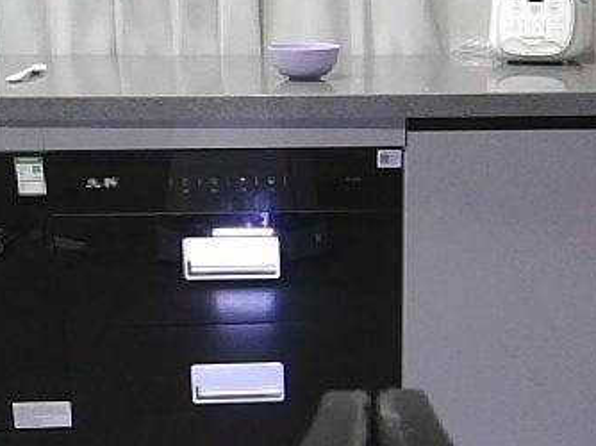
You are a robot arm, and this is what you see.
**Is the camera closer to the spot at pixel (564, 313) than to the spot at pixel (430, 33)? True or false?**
true

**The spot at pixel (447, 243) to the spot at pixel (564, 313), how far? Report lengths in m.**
roughly 0.25 m

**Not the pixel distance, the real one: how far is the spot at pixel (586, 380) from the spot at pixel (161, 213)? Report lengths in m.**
roughly 0.81 m

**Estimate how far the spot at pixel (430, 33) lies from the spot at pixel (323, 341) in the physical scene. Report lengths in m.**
roughly 0.82 m

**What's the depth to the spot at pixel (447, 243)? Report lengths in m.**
roughly 1.51 m

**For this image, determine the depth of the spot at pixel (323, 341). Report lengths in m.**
roughly 1.58 m

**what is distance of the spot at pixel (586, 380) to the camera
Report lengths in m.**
roughly 1.58 m

